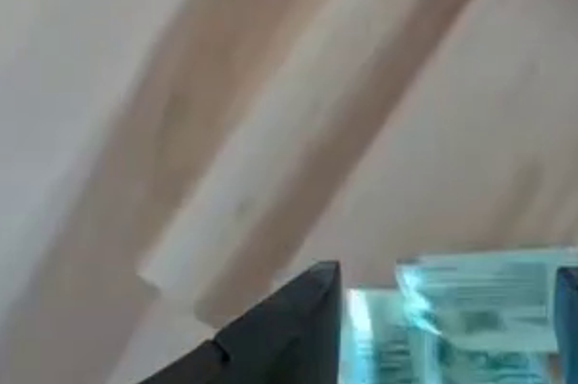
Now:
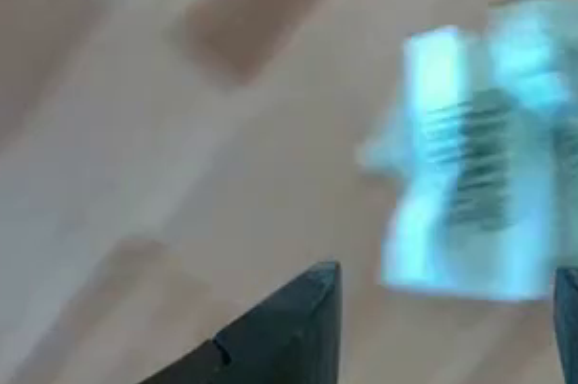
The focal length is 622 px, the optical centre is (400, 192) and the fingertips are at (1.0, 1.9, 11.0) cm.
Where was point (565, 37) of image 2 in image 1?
[445, 282]
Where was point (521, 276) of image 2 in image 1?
out of view
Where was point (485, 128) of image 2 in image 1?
[395, 354]
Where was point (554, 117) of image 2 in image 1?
[443, 341]
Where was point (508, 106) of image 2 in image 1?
[410, 337]
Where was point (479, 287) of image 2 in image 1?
out of view
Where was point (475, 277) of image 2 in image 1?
out of view
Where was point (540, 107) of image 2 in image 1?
[432, 336]
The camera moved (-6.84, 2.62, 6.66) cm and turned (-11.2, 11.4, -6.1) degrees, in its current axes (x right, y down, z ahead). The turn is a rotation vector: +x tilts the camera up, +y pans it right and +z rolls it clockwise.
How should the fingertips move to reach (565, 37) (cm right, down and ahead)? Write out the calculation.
In image 1: (445, 282)
Lens distortion: small
Without the rotation = (445, 282) rotated by (11.2, -11.4, 6.1) degrees = (317, 157)
Disparity in x = 317 − 565 = -248 px
Pixels from centre = 317 − 400 = -83 px
Depth = (focal length × move right − pixels from centre × move ahead) ÷ disparity = (622 × (-6.84) − (-83) × 6.66) ÷ (-248) = (-4254.48 − (-552.78)) ÷ (-248) = -3701.7 ÷ (-248) = 14.9 cm
Right of the camera = (x − centre x) × depth ÷ focal length = (565 − 400) × 14.9 ÷ 622 = 4.0 cm
Down from the camera = (y − centre y) × depth ÷ focal length = (37 − 192) × 14.9 ÷ 622 = -3.7 cm
From the fingertips = (right, down, depth) − fingertips = (4.0, -3.7, 14.9) − (1.0, 1.9, 11.0) = (3.0, -5.6, 3.9) cm
Between the fingers? no
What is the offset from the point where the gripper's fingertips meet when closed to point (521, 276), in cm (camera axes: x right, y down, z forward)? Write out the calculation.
In image 1: out of view, so can't triangulate
Depth by eye ≈ 15.3 cm
Right of the camera = (x − centre x) × depth ÷ focal length = (521 − 400) × 15.3 ÷ 622 = 3.0 cm
Down from the camera = (y − centre y) × depth ÷ focal length = (276 − 192) × 15.3 ÷ 622 = 2.1 cm
From the fingertips = (right, down, depth) − fingertips = (3.0, 2.1, 15.3) − (1.0, 1.9, 11.0) = (2.0, 0.2, 4.3) cm
Between the fingers? no
